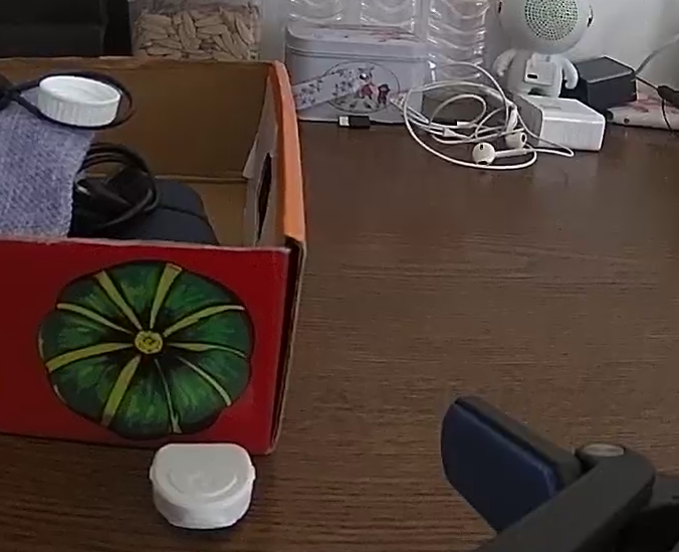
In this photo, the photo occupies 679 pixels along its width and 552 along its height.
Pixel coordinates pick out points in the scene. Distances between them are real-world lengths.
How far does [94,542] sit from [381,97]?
0.42m

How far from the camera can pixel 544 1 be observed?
0.58 m

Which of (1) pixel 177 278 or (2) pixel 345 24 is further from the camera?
(2) pixel 345 24

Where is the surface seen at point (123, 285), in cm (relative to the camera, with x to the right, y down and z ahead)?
(-5.5, 0.3, 18.4)

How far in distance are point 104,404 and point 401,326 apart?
0.13 meters

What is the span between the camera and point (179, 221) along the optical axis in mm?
274

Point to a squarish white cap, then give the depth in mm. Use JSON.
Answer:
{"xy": [204, 487], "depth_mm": 188}

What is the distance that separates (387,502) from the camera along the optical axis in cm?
20.9

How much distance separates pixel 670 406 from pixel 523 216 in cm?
17.1

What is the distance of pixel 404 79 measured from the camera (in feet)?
1.77

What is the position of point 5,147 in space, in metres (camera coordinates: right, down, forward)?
(-0.117, -0.045, 0.242)

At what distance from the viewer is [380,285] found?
325 mm

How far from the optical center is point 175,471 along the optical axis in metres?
0.19

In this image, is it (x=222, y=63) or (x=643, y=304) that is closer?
(x=643, y=304)

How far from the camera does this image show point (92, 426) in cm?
20.8

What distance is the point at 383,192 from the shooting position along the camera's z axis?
0.42 metres

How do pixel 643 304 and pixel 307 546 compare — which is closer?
pixel 307 546

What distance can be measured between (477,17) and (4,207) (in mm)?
483
